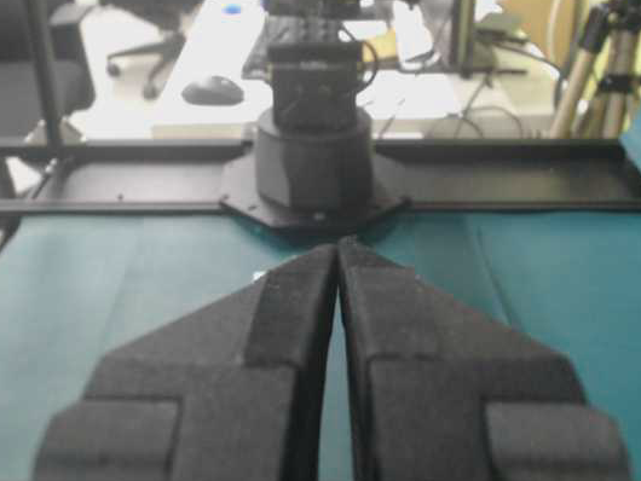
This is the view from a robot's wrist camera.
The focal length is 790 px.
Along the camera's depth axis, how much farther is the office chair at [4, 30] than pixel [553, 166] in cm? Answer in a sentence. The camera's distance to the office chair at [4, 30] is greater than its distance to pixel [553, 166] by 106.8 centimetres.
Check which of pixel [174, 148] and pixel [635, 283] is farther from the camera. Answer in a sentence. Of the two, pixel [174, 148] and pixel [635, 283], the farther is pixel [174, 148].
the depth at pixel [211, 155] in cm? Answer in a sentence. From the lens, pixel [211, 155] is about 85.3 centimetres away.
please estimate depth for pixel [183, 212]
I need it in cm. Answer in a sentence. Pixel [183, 212] has a depth from the camera of 72.3 centimetres.
